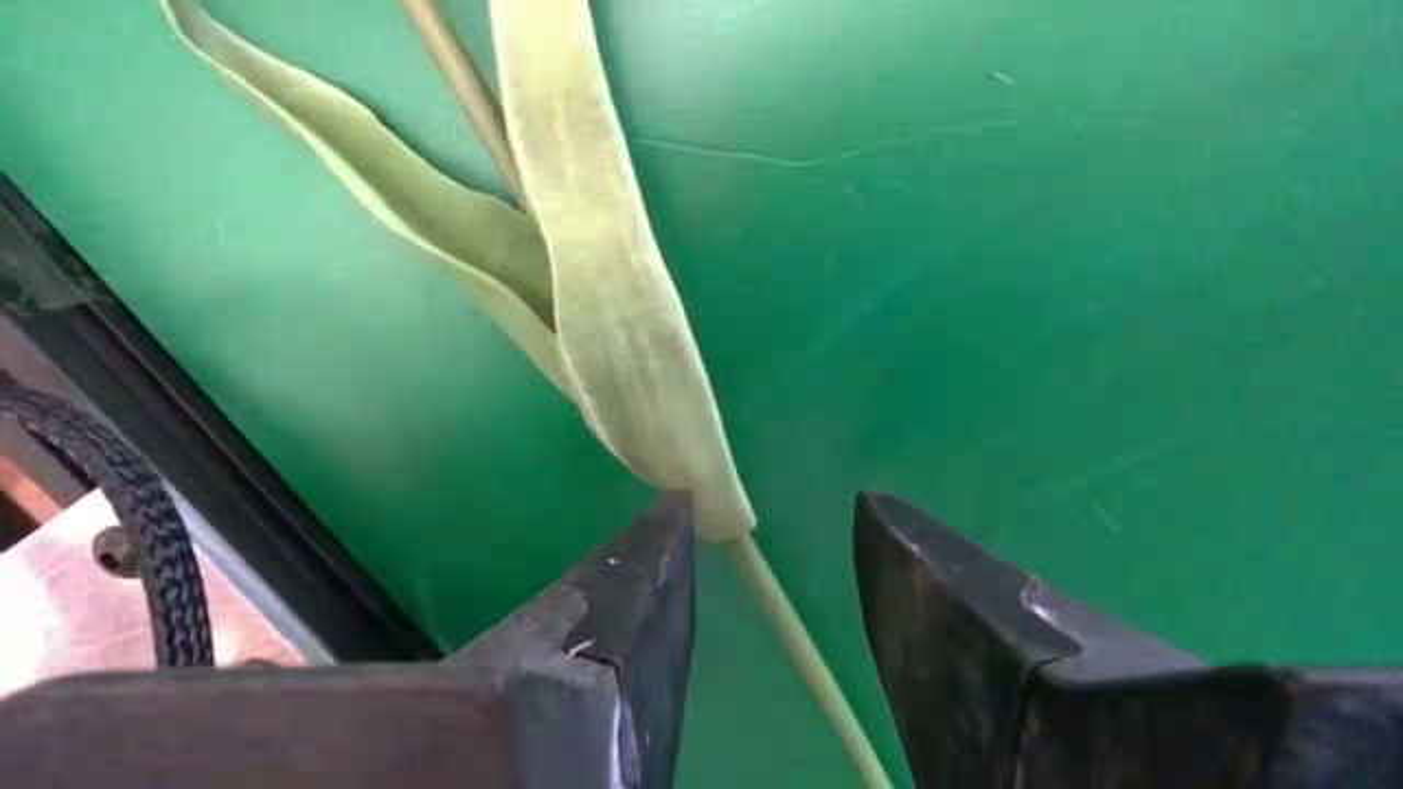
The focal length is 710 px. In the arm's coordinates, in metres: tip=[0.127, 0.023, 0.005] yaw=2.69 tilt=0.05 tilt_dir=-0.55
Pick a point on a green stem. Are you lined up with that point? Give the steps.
Green stem: pixel (742, 549)
Going straight down, the gripper lands at: (771, 473)
Offset right in the image ≈ -0.005 m
Offset up in the image ≈ -0.016 m
Image right, in the arm's axes = (cos(yaw), sin(yaw)) = (cos(2.69), sin(2.69)) = (-0.900, 0.436)
Image up, in the arm's axes = (-sin(yaw), cos(yaw)) = (-0.436, -0.900)
Move = offset right * image right + offset up * image up = -0.005 * (-0.900, 0.436) + (-0.016) * (-0.436, -0.900) = (0.011, 0.012) m
Target = tip + move = (0.127, 0.023) + (0.011, 0.012) = (0.138, 0.035) m
Distance to move = sqrt(0.011^2 + 0.012^2) = 0.016 m
Lined up (within 0.02 m)? 0.016 < 0.02, so yes
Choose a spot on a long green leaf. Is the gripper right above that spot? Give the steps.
Long green leaf: pixel (461, 222)
Going straight down, the gripper lands at: (771, 473)
Offset right in the image ≈ -0.049 m
Offset up in the image ≈ 0.044 m
Image right, in the arm's axes = (cos(yaw), sin(yaw)) = (cos(2.69), sin(2.69)) = (-0.900, 0.436)
Image up, in the arm's axes = (-sin(yaw), cos(yaw)) = (-0.436, -0.900)
Move = offset right * image right + offset up * image up = -0.049 * (-0.900, 0.436) + 0.044 * (-0.436, -0.900) = (0.025, -0.061) m
Target = tip + move = (0.127, 0.023) + (0.025, -0.061) = (0.152, -0.038) m
Distance to move = sqrt(0.025^2 + (-0.061)^2) = 0.066 m
Lined up (within 0.02 m)? 0.066 >= 0.02, so no
